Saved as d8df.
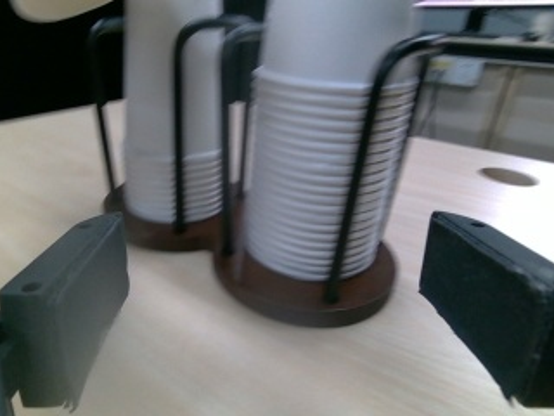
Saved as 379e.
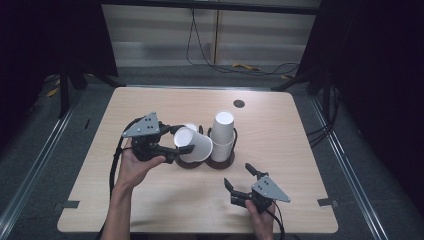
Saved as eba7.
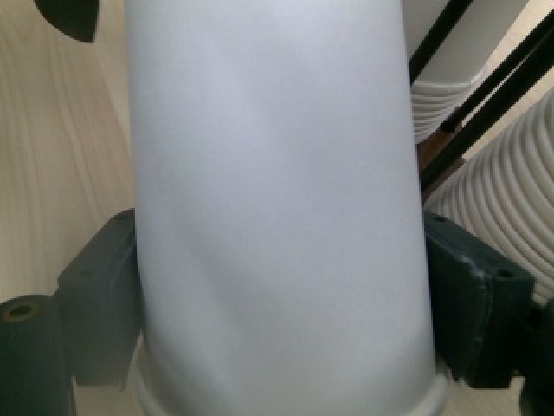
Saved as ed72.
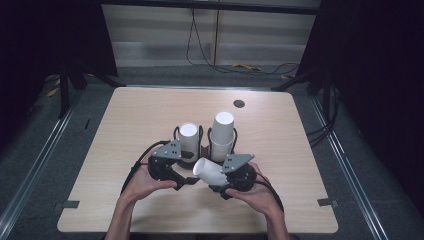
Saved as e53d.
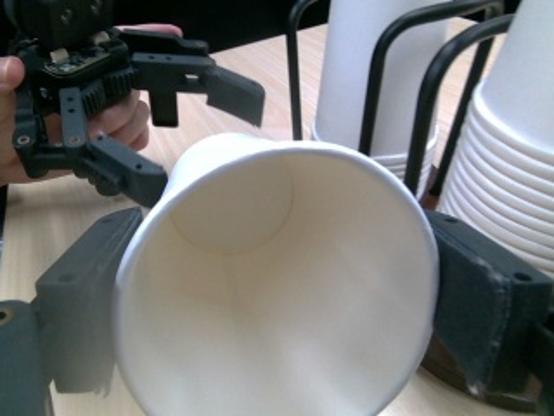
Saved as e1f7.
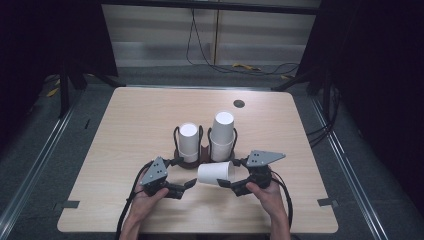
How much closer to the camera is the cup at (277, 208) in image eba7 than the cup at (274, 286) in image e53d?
66 millimeters

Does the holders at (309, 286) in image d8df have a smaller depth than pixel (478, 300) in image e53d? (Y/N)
N

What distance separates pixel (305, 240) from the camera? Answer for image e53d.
about 133 millimeters

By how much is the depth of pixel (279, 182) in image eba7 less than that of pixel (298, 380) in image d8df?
97 millimeters

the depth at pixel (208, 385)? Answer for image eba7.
about 66 millimeters

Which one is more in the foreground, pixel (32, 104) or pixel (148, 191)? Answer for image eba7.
pixel (148, 191)

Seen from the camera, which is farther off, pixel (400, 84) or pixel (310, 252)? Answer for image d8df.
pixel (310, 252)

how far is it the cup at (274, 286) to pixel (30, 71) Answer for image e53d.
about 173 millimeters

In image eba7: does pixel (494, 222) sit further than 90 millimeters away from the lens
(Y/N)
Y

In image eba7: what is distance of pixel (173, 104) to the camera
about 63 millimeters

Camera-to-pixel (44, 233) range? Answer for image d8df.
about 238 millimeters

